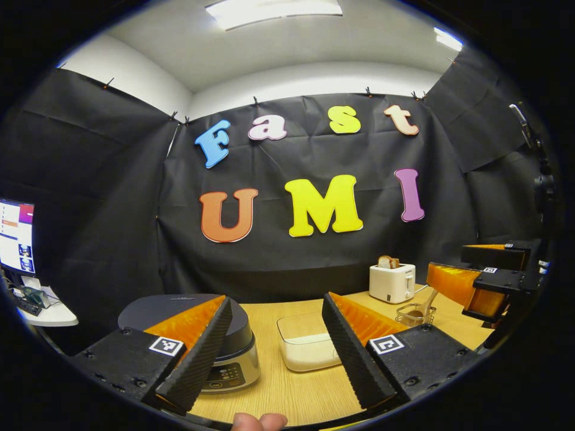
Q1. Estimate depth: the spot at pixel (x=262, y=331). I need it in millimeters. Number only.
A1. 462

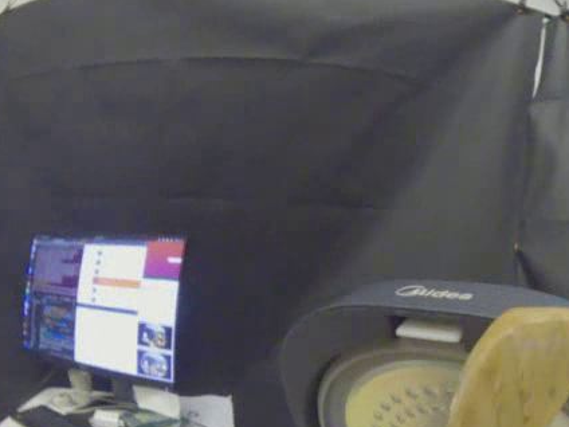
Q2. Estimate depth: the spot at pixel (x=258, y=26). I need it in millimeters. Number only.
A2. 1293

